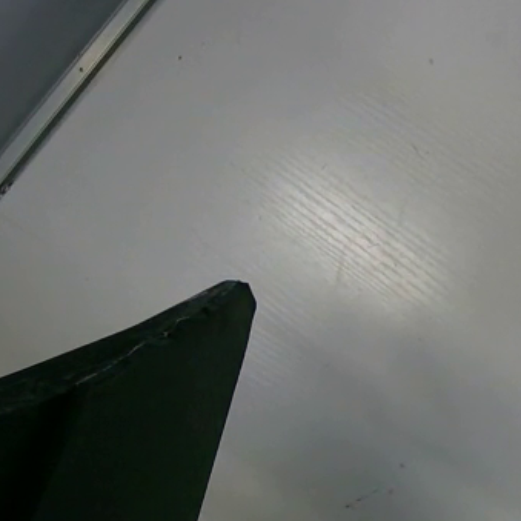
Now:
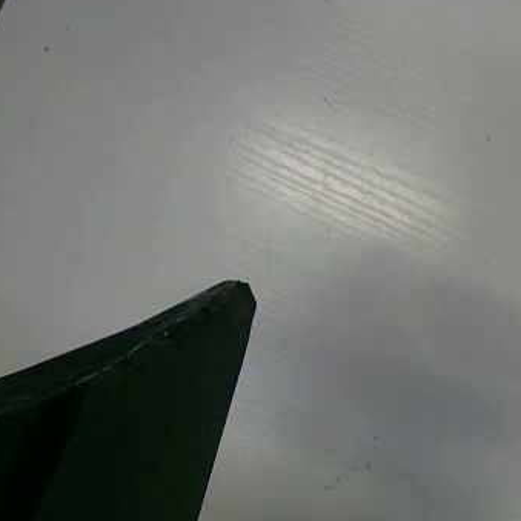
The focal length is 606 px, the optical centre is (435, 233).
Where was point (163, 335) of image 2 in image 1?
on the gripper
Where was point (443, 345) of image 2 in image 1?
[479, 389]
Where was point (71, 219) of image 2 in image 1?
[166, 210]
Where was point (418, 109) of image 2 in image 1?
[493, 172]
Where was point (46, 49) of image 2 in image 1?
[178, 59]
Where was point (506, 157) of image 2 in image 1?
out of view
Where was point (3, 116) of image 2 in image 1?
[127, 109]
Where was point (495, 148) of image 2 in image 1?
out of view
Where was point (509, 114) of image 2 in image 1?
out of view
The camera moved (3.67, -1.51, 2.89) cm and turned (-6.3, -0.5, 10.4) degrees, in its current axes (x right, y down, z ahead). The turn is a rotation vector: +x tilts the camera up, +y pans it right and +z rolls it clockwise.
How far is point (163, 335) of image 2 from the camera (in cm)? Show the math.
Same point in image 1: it moves with the camera, so can't triangulate
Depth ~ 10.6 cm
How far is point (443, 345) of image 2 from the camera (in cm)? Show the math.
Same point in image 1: (479, 389)
Lens distortion: small
Without the rotation = (479, 389) rotated by (6.3, 0.5, -10.4) degrees = (504, 309)
Parallax in x = 504 - 443 = 61 px
Pixels from centre = 504 - 435 = 69 px
Depth = (focal length * move right - pixels from centre * move ahead) / parallax = (606 * 3.67 - 69 * 2.89) / 61 = (2224.02 - 199.41) / 61 = 2024.61 / 61 = 33.2 cm
